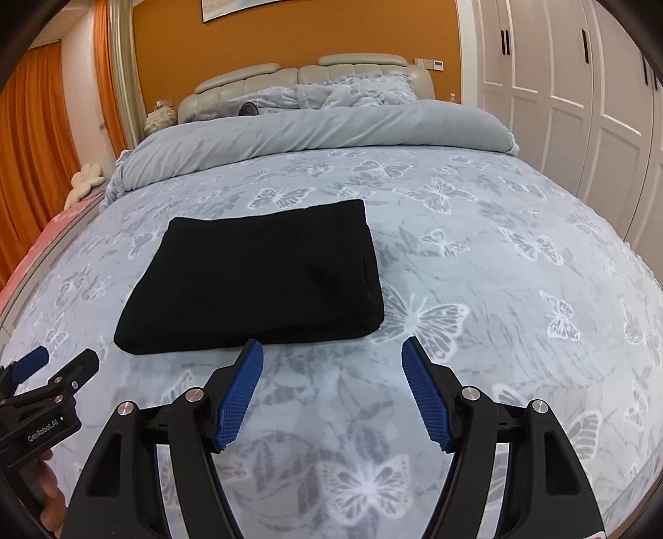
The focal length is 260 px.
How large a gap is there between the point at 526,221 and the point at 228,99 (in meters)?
1.801

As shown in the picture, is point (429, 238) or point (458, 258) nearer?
point (458, 258)

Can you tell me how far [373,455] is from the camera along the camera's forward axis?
158 millimetres

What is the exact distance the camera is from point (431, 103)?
2.396 feet

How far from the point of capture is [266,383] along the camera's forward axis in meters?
0.211

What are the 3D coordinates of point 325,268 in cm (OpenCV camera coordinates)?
(-0.7, -1.0, 23.6)

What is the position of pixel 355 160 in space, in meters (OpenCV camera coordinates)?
(0.061, -0.324, 0.653)

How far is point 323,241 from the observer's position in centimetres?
26.6

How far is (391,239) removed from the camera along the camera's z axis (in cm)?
35.4

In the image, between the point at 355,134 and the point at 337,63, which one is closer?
the point at 355,134

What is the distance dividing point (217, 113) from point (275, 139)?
0.589m

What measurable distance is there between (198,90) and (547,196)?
6.971 ft

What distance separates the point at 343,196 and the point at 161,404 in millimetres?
445

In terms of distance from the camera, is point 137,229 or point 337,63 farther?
point 337,63

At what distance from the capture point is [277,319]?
21.2 cm

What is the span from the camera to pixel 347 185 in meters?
0.517

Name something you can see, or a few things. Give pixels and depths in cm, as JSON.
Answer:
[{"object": "padded headboard", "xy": [298, 74], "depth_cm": 133.8}]

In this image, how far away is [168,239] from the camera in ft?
1.064
